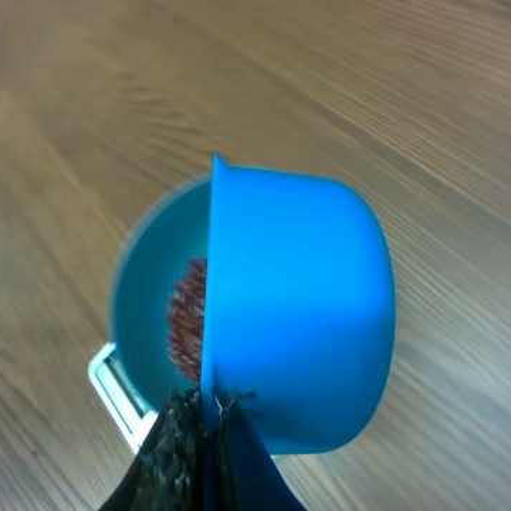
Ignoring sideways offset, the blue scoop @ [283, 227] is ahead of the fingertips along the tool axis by 3 centimetres.
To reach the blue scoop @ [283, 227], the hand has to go right.
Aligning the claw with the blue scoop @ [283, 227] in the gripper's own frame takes 2 centimetres to the right and 3 centimetres up.
